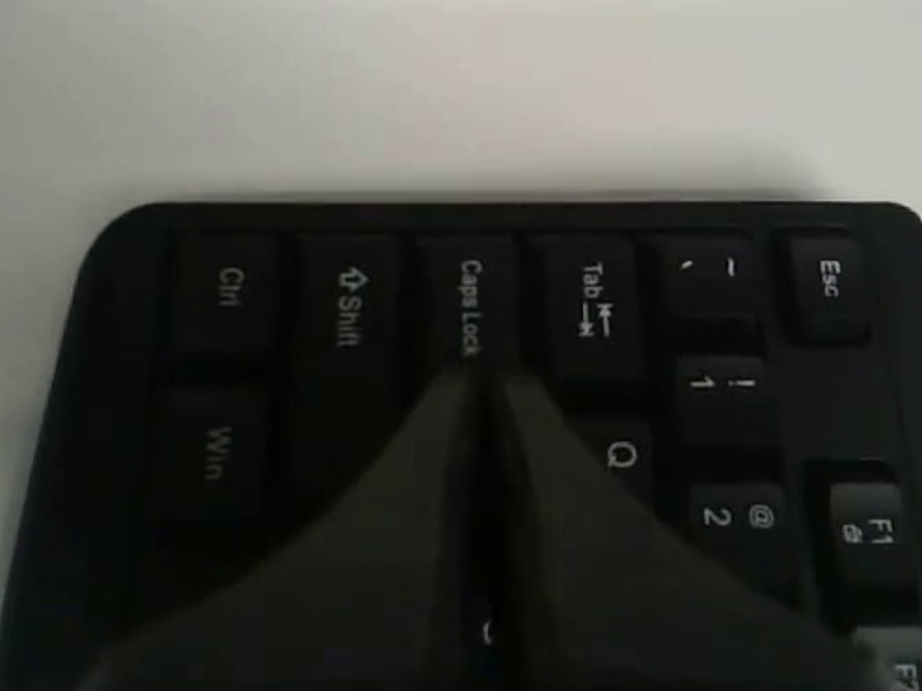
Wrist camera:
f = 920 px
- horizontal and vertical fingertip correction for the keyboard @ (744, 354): Right: 0.040 metres, up: 0.006 metres
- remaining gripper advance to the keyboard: 0.023 metres
